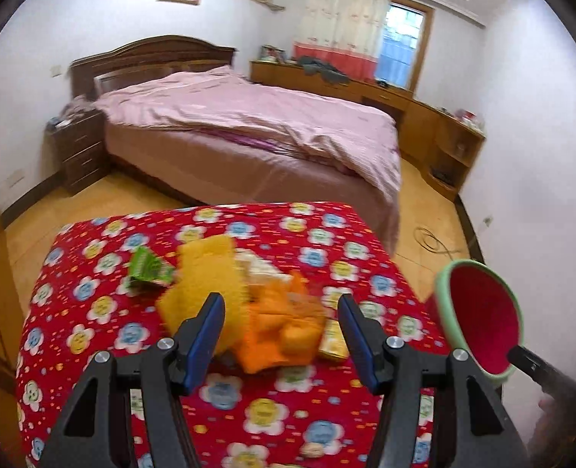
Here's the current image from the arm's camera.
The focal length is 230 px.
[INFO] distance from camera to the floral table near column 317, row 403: 0.179 m.
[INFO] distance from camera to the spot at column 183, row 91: 1.463 m.
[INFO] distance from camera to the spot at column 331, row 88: 2.611 m.
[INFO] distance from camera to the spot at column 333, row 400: 0.183 m.
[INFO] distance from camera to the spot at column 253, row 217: 0.375 m.
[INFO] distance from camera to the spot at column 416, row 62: 2.193 m.
